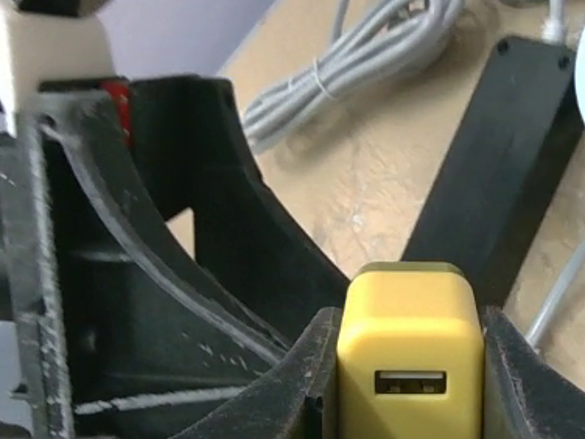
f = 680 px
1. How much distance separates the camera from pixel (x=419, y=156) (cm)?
About 38.5 cm
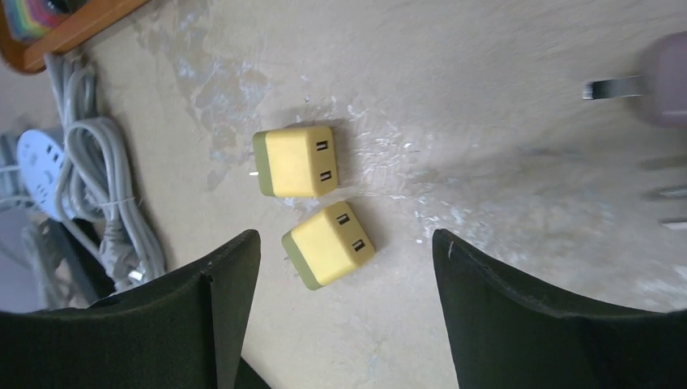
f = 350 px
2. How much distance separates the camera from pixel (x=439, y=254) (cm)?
About 13.9 cm
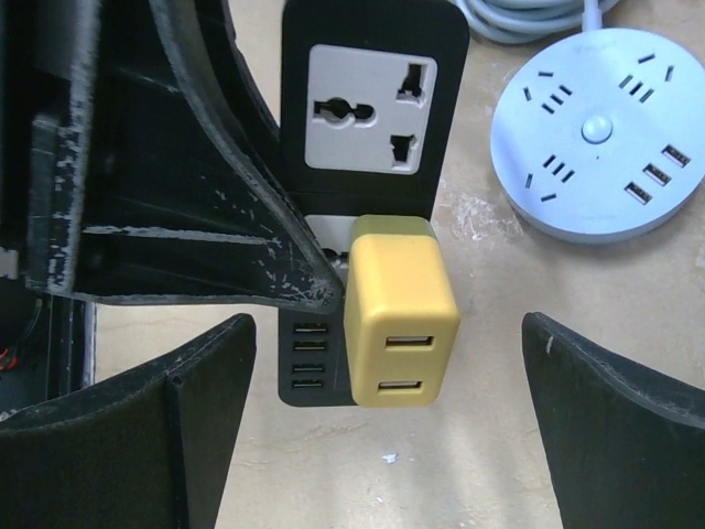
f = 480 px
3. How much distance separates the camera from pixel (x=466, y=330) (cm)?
About 26.7 cm
